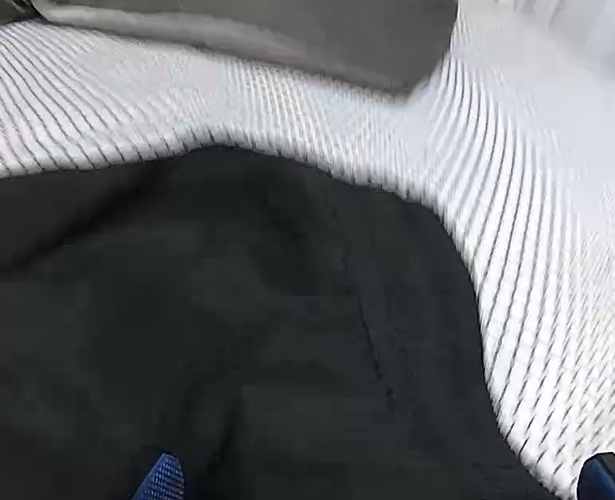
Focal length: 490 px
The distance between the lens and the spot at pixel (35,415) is 117 millimeters.
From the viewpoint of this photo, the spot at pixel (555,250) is 250 millimeters away.
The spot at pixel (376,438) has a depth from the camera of 127 millimeters.
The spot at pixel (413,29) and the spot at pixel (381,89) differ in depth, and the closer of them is the spot at pixel (381,89).
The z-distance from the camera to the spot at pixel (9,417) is 115 millimeters.
